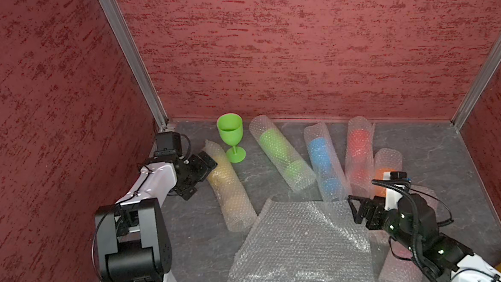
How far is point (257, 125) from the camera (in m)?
1.101
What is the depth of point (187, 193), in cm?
85.8
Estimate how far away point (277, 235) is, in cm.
92.6
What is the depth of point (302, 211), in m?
0.977
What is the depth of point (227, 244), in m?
0.915
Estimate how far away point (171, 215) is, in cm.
97.1
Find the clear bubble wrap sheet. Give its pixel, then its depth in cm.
(291, 245), 90.6 cm
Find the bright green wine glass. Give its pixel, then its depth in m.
(231, 126), 1.067 m
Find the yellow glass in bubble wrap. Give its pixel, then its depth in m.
(238, 207), 0.896 m
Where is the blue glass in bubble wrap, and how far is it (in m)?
(331, 176), 0.976 m
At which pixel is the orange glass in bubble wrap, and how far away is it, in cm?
(387, 160), 100.7 cm
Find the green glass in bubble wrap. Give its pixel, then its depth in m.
(295, 173), 0.984 m
